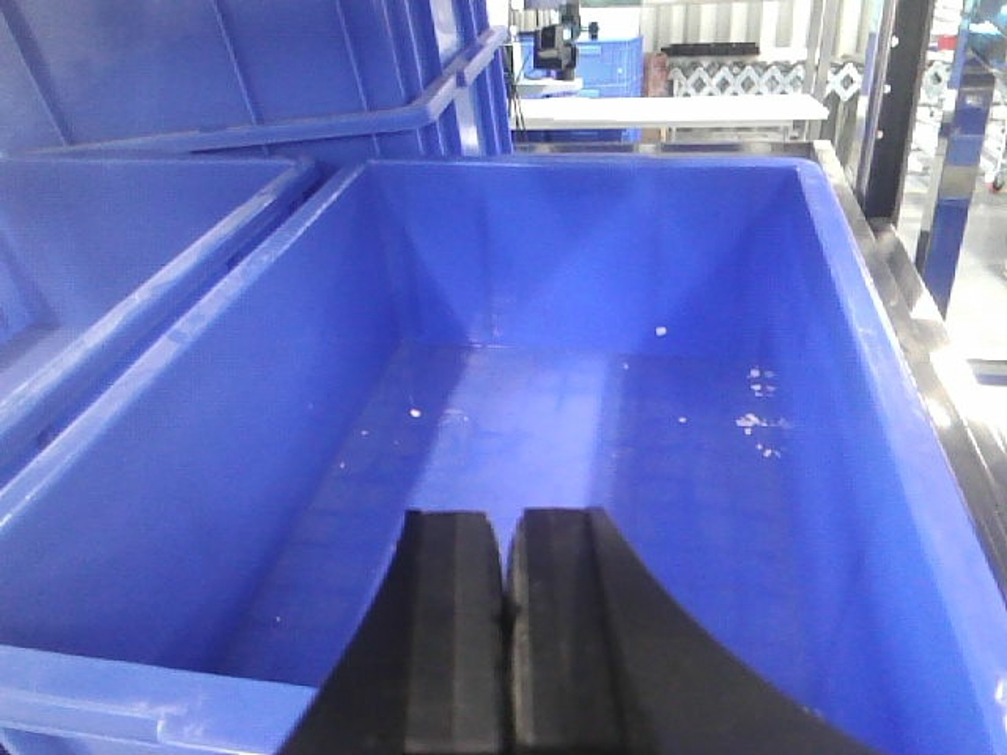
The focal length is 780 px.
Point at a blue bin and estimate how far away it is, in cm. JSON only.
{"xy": [686, 368], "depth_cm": 63.2}
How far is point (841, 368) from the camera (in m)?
0.387
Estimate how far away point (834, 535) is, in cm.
37.9
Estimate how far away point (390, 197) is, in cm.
63.1
